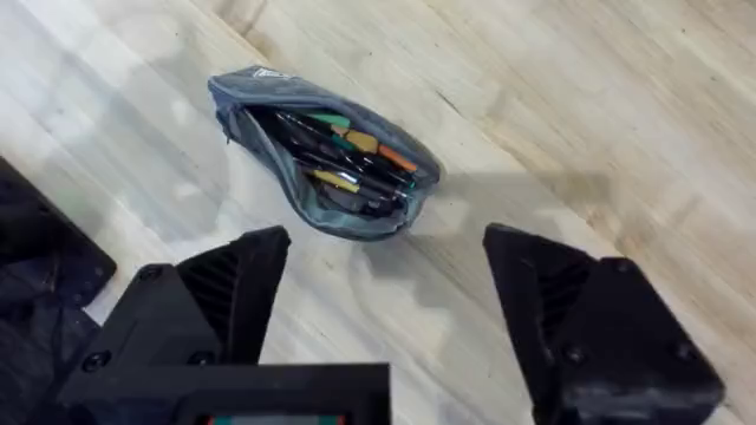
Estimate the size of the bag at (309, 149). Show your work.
Real size ≈ 22.2 cm
Edges: (209, 89), (418, 214)
Apparent size = √((418 − 209)² + (214 − 89)²) = 244 px
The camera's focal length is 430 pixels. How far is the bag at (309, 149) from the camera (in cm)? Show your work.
Distance = focal length × real size ÷ apparent size = 430 × 22.2 ÷ 244 = 39.1 cm
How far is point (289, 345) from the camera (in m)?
0.476
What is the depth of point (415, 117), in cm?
44.2
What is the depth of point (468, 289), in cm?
44.8
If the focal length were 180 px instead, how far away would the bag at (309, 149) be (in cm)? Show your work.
Distance = focal length × real size ÷ apparent size = 180 × 22.2 ÷ 244 = 16.4 cm
